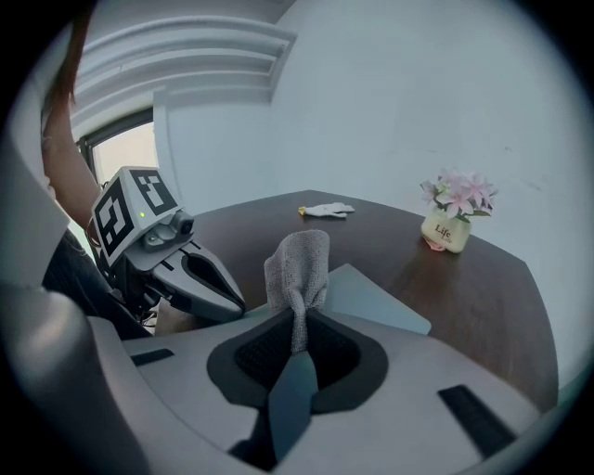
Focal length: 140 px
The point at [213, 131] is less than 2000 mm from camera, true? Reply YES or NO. YES
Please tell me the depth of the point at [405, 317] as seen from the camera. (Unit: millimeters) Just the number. 133
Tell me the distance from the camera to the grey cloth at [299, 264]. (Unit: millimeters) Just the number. 123
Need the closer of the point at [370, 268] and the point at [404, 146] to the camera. point at [370, 268]
